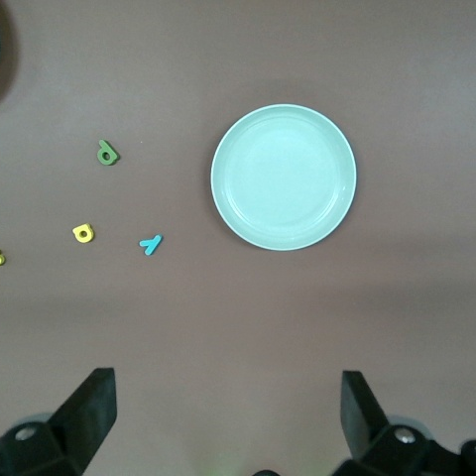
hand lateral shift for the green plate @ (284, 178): Right 2.1 in
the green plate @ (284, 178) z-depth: 21.4 in
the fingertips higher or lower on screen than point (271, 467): Higher
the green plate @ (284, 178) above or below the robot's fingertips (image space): Above
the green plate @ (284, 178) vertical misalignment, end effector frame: Up 4.0 in
